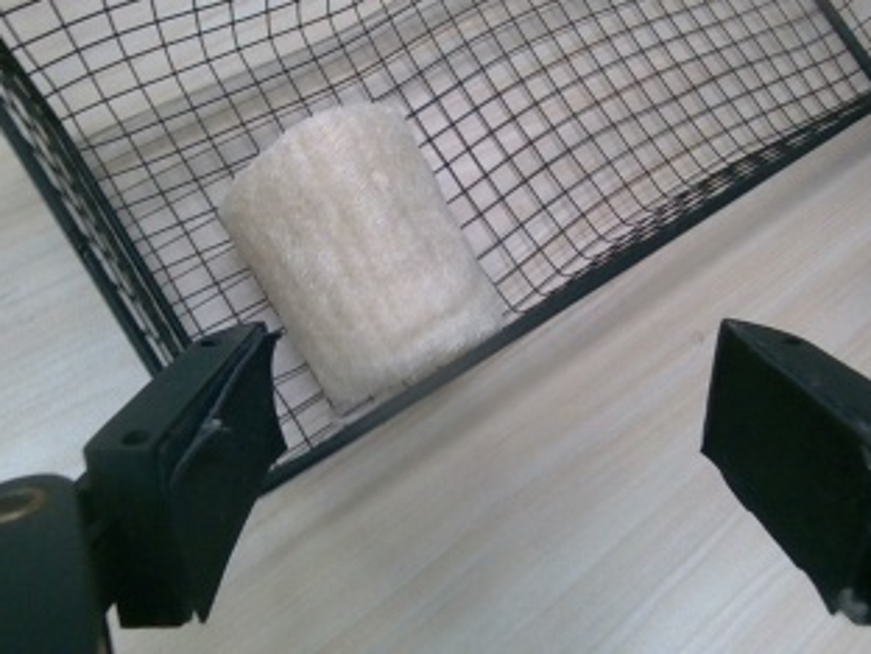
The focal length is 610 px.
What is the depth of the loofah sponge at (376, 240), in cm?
18.3
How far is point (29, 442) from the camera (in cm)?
19.2
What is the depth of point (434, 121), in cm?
25.4
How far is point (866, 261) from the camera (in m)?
0.289
